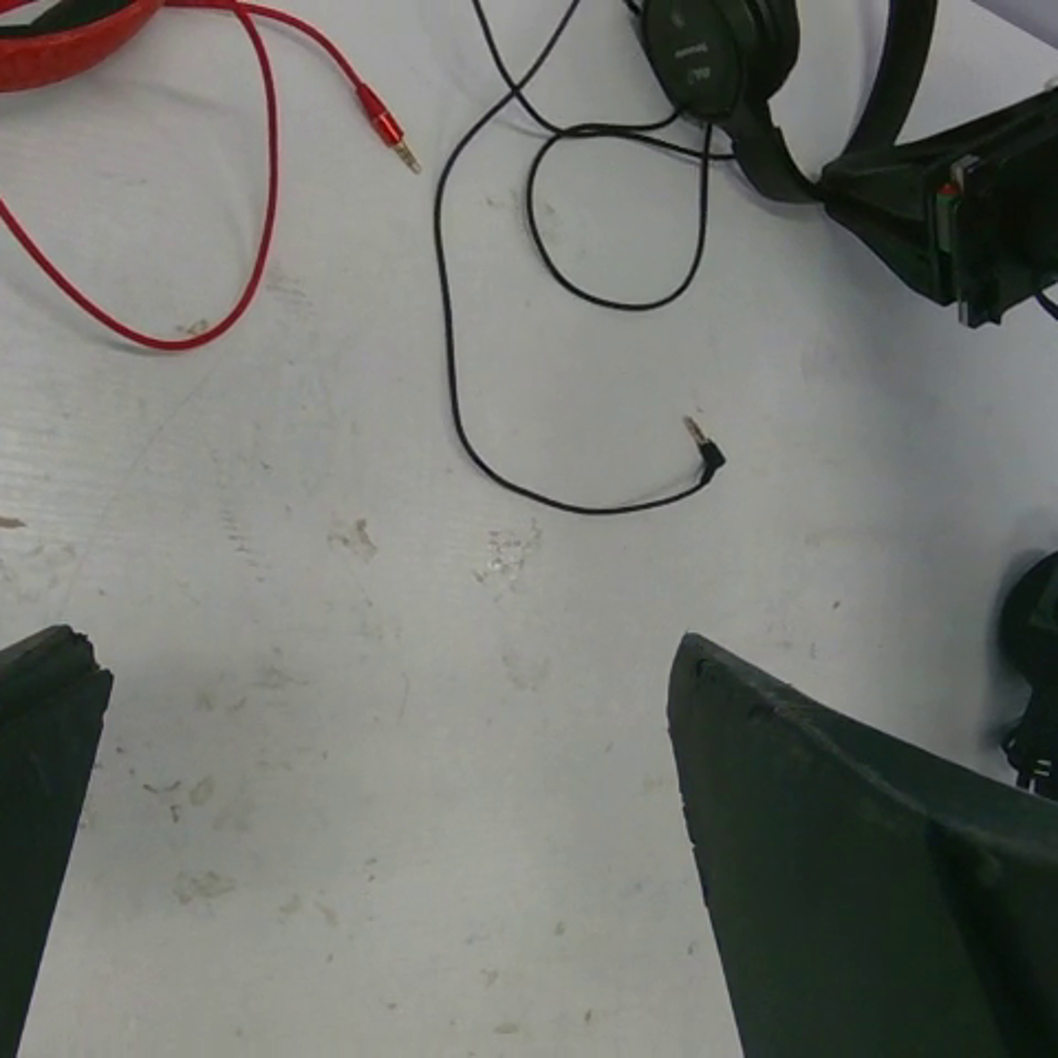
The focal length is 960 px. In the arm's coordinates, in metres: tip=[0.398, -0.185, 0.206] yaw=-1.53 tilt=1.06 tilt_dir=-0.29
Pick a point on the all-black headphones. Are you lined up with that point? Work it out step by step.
All-black headphones: pixel (715, 42)
Where the gripper would land if lowered straight down: (111, 630)
Offset right in the image ≈ 0.240 m
Offset up in the image ≈ 0.255 m
Image right, in the arm's axes = (cos(yaw), sin(yaw)) = (cos(-1.53), sin(-1.53)) = (0.041, -0.999)
Image up, in the arm's axes = (-sin(yaw), cos(yaw)) = (0.999, 0.041)
Move = offset right × image right + offset up × image up = 0.240 × (0.041, -0.999) + 0.255 × (0.999, 0.041) = (0.265, -0.229) m
Goal = tip + move = (0.398, -0.185) + (0.265, -0.229) = (0.663, -0.414) m
Length of the move = √(0.265² + (-0.229)²) = 0.350 m
Lined up (within 0.02 m)? 0.350 ≥ 0.02, so no
